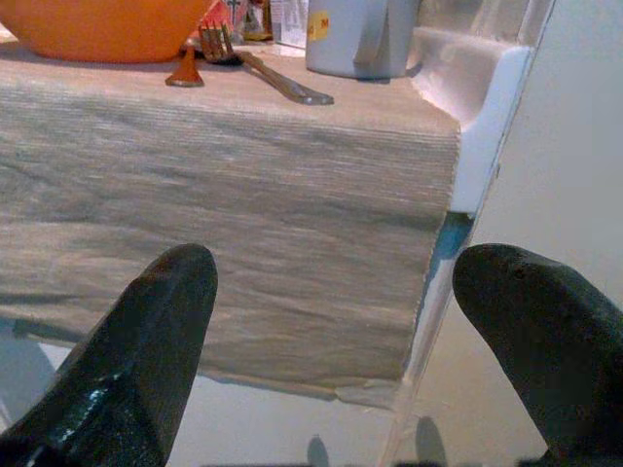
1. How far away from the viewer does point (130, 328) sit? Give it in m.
0.06 m.
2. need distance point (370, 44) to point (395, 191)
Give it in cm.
13 cm.
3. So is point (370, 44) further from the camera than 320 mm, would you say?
No.
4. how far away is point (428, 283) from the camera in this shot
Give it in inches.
7 in.
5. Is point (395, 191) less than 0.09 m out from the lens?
No.
